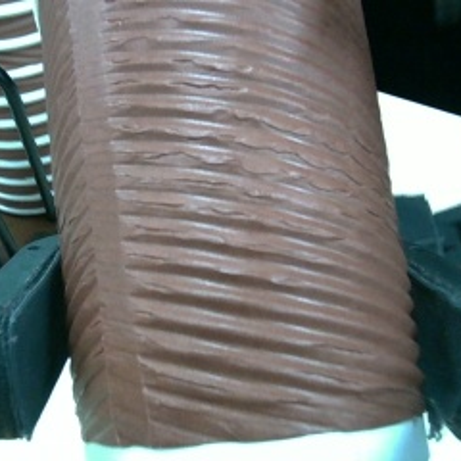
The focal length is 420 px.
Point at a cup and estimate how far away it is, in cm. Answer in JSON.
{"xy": [221, 193], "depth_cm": 6.1}
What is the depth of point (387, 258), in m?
0.07
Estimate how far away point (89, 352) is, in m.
0.07
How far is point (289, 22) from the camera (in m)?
0.07
